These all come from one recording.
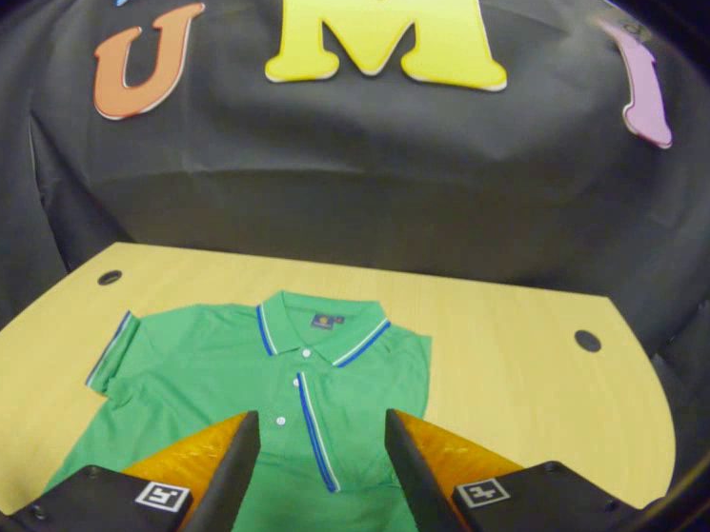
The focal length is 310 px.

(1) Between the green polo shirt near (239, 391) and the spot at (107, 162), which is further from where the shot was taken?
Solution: The spot at (107, 162) lies farther out.
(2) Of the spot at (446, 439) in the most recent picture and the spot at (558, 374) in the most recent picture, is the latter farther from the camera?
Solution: Yep.
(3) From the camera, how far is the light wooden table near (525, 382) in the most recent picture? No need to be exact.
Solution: It's 12 inches away.
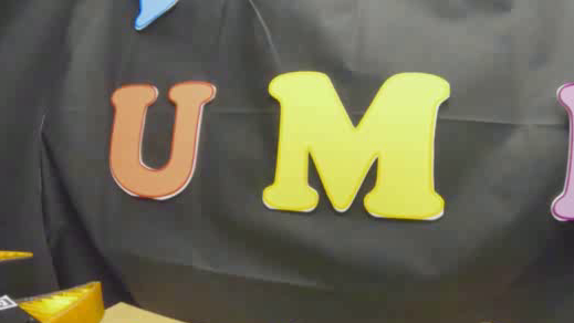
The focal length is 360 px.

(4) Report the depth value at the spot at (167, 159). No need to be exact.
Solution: Roughly 31 inches.
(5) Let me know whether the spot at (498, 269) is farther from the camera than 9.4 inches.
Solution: Yep.
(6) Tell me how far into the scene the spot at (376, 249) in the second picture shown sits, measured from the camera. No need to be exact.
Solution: Around 25 inches.
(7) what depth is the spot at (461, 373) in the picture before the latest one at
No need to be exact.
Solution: Roughly 13 inches from the viewpoint.
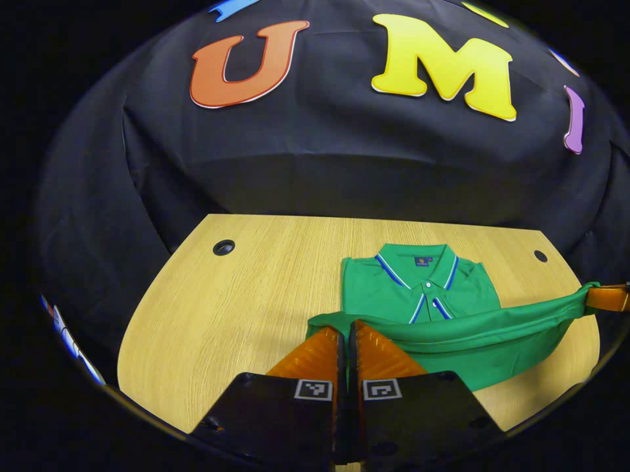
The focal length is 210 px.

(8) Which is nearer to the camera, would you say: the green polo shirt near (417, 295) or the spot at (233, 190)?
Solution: The closer one is the green polo shirt near (417, 295).
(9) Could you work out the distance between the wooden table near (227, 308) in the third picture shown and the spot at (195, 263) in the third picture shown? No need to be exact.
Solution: It comes to 7 inches.
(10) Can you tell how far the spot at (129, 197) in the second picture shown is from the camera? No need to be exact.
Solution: 32 inches, roughly.
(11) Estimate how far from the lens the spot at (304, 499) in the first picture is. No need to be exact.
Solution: It's 7 inches away.
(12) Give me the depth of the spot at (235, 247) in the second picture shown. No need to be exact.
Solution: Approximately 29 inches.
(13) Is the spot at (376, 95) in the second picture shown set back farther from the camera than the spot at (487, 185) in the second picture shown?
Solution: Yep.
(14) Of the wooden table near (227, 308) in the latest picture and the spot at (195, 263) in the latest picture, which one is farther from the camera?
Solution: The spot at (195, 263) in the latest picture is the farther one.
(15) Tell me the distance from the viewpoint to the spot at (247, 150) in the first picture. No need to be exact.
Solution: 17 inches.
